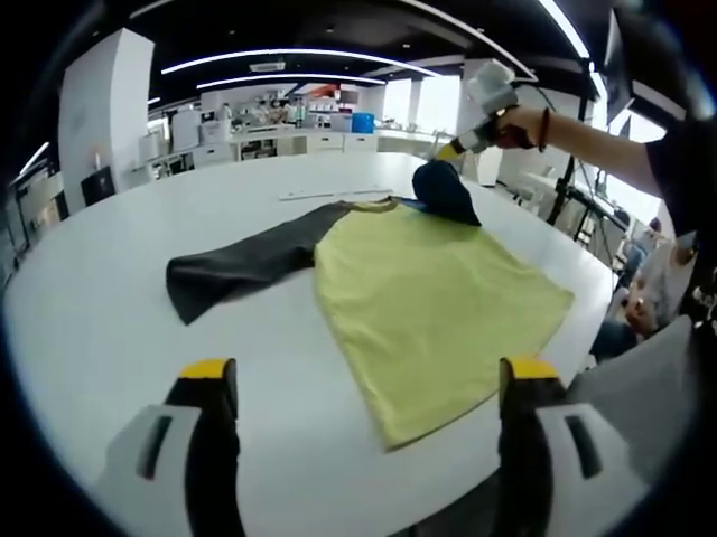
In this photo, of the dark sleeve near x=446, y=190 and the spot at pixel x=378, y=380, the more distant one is the dark sleeve near x=446, y=190.
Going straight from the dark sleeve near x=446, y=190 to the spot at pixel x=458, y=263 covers 0.165 meters.
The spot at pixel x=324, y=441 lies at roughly 0.136 meters from the camera.
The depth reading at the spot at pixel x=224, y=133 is 1.705 meters.
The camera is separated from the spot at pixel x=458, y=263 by 0.343 meters.
